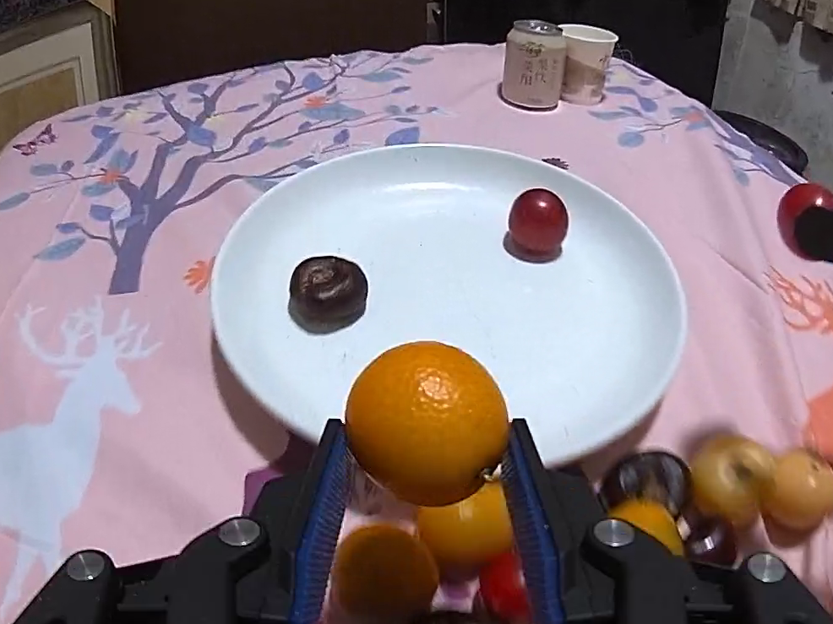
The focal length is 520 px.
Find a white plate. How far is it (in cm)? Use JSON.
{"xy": [601, 342], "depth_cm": 27.1}
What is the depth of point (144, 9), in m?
1.01
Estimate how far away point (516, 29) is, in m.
0.49
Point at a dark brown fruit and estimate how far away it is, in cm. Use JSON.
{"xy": [329, 291], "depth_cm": 26.3}
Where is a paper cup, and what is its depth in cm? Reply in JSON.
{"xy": [587, 62], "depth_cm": 51.2}
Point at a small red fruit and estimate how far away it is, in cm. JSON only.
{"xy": [539, 223], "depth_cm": 30.4}
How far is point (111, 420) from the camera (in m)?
0.22
